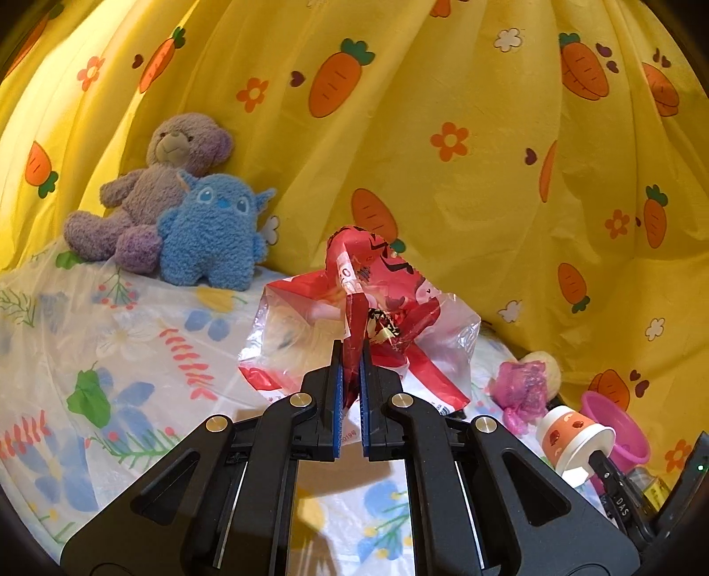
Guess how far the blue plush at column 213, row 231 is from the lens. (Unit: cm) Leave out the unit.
37.7
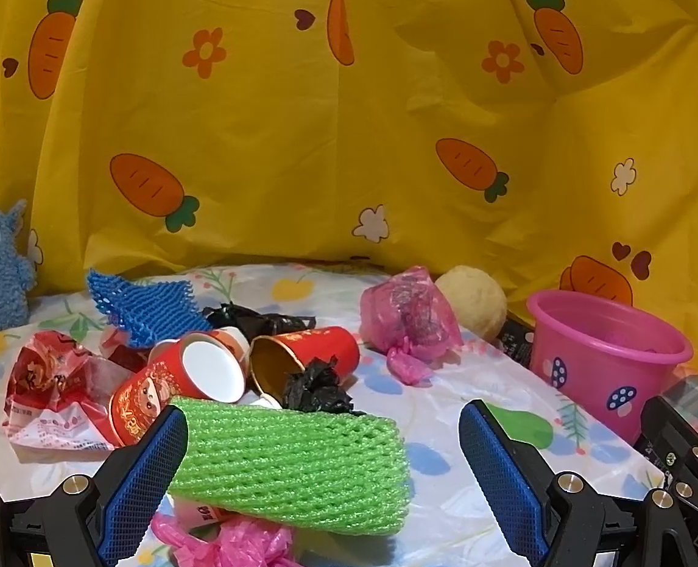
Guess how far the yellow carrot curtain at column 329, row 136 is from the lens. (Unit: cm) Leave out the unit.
47.9
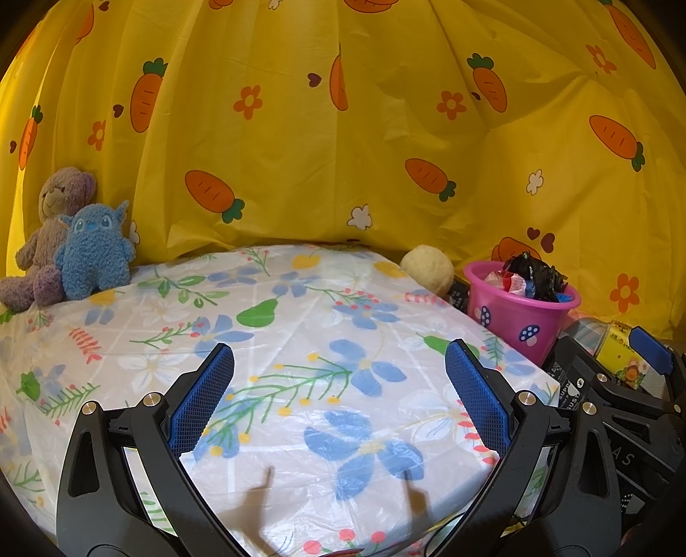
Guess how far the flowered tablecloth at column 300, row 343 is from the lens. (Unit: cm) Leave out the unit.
32.3
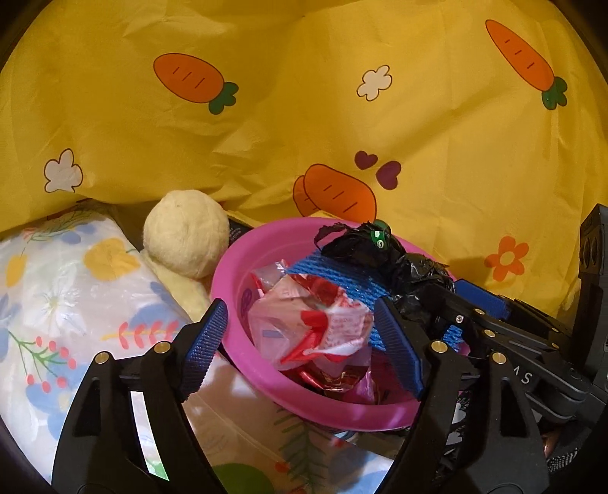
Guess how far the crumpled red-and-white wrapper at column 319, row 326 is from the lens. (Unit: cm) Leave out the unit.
14.0
